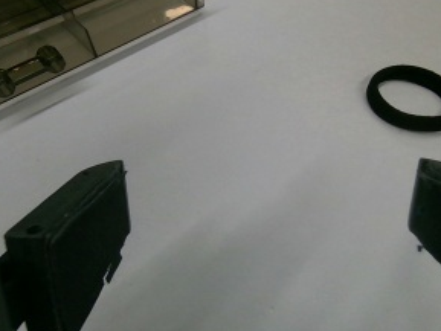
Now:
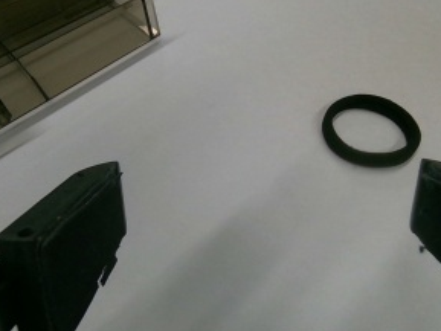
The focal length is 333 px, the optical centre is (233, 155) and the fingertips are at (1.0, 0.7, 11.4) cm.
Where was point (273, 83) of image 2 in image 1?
[316, 53]
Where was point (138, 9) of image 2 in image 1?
out of view
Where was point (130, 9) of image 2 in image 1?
out of view
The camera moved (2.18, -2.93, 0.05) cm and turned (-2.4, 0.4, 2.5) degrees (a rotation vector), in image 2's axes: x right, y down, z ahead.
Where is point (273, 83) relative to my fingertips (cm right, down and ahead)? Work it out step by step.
In image 1: (316, 53)
Lens distortion: small
Corrected for the turn = (316, 53) rotated by (2.4, -0.4, -2.5) degrees = (310, 34)
Disparity in y = 34 - 83 = -49 px
Pixels from centre = 34 - 155 = -121 px
Depth = (focal length · move down - pixels from centre · move ahead) / disparity = (333 · (-2.93) - (-121) · 0.05) / (-49) = (-975.69 - (-6.05)) / (-49) = -969.64 / (-49) = 19.8 cm
Right of the camera = (x - centre x) · depth / focal length = (273 - 233) · 19.8 / 333 = 2.4 cm
Down from the camera = (y - centre y) · depth / focal length = (83 - 155) · 19.8 / 333 = -4.3 cm
Offset = (right, down, depth) - fingertips = (2.4, -4.3, 19.8) - (1.0, 0.7, 11.4) = (1.4, -5.0, 8.4) cm
Between the fingers? no
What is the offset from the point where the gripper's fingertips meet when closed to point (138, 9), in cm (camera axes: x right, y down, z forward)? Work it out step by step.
In image 1: out of view, so can't triangulate
Depth by eye ≈ 18.8 cm
Right of the camera = (x - centre x) · depth / focal length = (138 - 233) · 18.8 / 333 = -5.4 cm
Down from the camera = (y - centre y) · depth / focal length = (9 - 155) · 18.8 / 333 = -8.2 cm
Offset = (right, down, depth) - fingertips = (-5.4, -8.2, 18.8) - (1.0, 0.7, 11.4) = (-6.4, -8.9, 7.4) cm
Between the fingers? no
